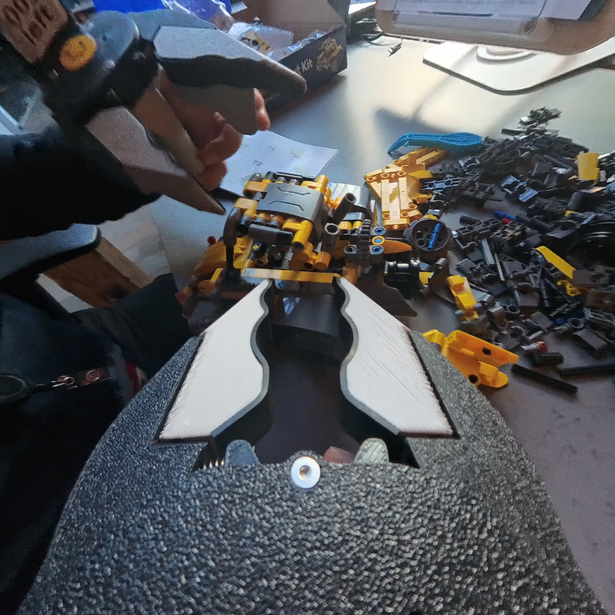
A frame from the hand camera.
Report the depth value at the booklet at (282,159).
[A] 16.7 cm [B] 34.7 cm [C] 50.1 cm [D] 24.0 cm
B
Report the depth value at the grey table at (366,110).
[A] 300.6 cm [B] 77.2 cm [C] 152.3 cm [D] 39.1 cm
D
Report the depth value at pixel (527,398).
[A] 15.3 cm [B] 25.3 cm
A
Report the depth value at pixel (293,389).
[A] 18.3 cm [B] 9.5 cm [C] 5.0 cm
A
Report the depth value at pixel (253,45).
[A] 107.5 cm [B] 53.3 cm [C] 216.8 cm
B
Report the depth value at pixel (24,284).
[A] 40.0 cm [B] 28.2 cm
A
